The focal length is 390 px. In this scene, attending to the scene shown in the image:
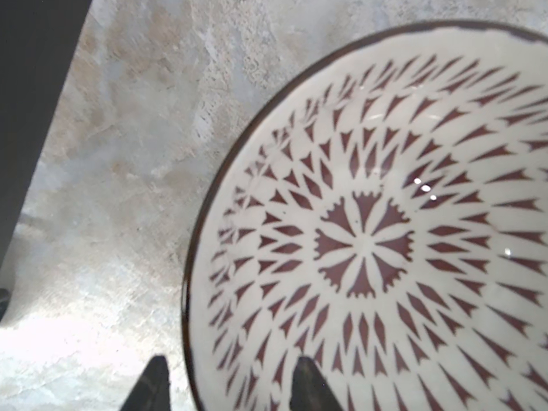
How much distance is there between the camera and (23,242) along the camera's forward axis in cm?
13.1

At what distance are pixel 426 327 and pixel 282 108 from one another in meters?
0.08

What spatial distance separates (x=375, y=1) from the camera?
139 mm

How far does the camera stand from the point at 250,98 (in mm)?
136

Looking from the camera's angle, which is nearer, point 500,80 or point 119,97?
point 500,80

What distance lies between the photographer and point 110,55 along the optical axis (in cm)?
12.4

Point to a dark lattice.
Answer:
(27,62)

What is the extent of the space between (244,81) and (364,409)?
10.3 centimetres

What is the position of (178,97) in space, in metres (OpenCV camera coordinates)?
(-0.034, -0.035, 0.131)

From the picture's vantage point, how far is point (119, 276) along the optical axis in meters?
0.14

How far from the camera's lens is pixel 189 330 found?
0.323 ft

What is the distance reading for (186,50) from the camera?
0.422ft

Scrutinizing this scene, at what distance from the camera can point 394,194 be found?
0.13 metres

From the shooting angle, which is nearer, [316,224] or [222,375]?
[222,375]

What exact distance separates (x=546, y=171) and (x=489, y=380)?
0.06 metres

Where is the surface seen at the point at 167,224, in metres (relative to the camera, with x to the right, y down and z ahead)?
(-0.039, 0.006, 0.139)

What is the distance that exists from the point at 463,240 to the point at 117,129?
11.6 cm
